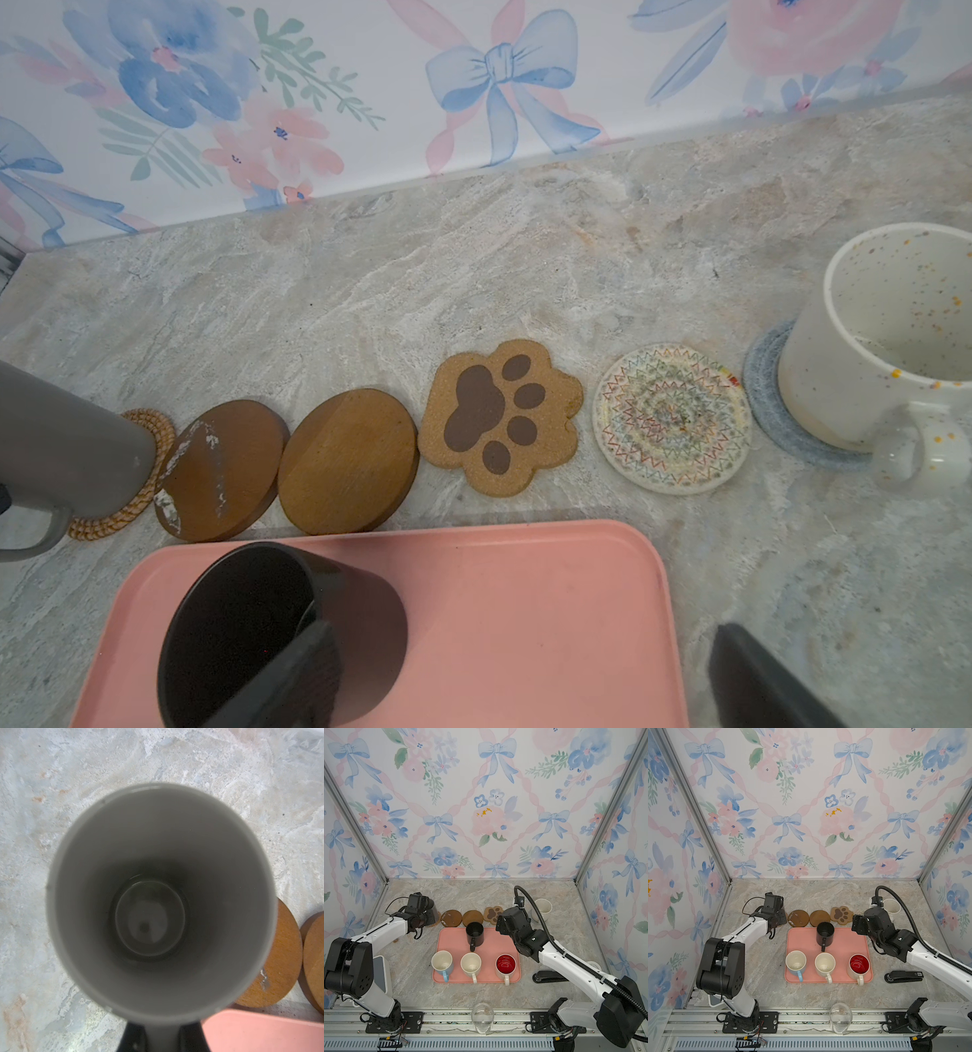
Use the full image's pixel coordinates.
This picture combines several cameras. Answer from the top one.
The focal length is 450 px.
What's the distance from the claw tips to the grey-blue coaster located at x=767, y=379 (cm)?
27.6

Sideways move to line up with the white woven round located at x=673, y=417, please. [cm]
10.5 to the right

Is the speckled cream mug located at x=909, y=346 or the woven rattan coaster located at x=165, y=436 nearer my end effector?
speckled cream mug

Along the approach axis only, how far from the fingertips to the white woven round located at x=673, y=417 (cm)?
20.4

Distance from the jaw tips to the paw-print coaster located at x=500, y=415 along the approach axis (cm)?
22.8

